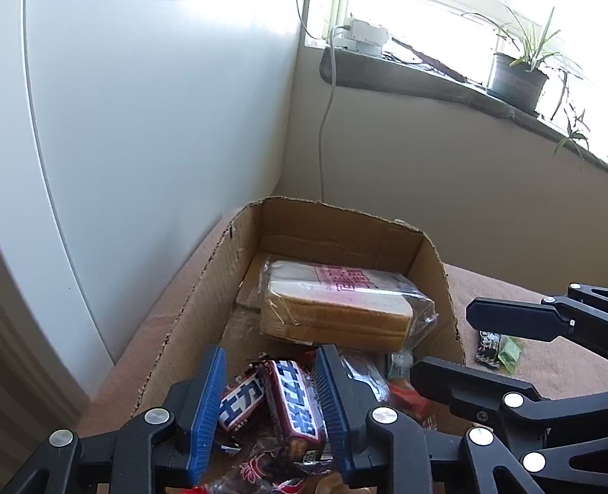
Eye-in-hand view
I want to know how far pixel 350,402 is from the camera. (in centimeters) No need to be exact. 8
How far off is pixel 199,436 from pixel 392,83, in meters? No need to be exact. 0.70
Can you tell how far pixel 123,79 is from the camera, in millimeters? 155
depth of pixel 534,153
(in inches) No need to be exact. 24
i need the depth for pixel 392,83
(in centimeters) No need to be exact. 60
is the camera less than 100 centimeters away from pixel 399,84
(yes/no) Yes.
